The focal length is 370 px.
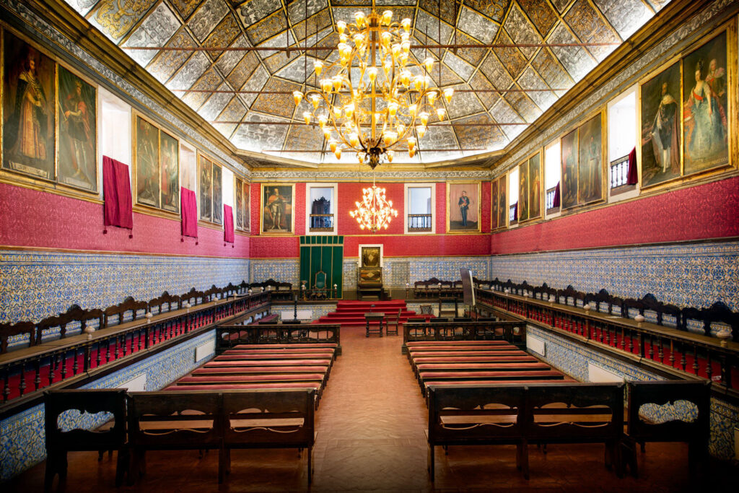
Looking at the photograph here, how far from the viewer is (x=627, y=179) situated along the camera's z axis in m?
8.87

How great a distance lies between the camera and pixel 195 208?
12781 millimetres

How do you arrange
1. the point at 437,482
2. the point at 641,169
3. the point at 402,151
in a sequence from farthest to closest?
the point at 402,151 → the point at 641,169 → the point at 437,482

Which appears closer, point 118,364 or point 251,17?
point 118,364

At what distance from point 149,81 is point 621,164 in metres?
12.3

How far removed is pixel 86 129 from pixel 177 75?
3827 millimetres

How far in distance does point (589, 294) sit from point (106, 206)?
39.2 ft

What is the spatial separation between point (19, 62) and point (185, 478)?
7.00 metres

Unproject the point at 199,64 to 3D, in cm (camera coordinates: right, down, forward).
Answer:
(-502, -537, 1102)

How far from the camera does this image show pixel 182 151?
488 inches

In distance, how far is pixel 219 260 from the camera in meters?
15.2

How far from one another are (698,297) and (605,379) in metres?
2.23

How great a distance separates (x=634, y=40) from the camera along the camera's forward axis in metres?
8.19

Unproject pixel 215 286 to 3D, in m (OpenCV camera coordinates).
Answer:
(-6.06, 1.56, 14.66)

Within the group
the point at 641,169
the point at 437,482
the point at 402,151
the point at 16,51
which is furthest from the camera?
the point at 402,151

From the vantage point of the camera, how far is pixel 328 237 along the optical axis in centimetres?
1961

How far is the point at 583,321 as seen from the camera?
29.8 ft

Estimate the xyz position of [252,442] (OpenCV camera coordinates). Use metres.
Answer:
(-1.25, 2.08, 3.96)

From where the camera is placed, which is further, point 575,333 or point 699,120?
point 575,333

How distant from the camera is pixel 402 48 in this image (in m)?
7.14

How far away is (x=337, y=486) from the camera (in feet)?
12.7

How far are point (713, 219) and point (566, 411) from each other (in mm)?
5113

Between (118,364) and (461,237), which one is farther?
(461,237)
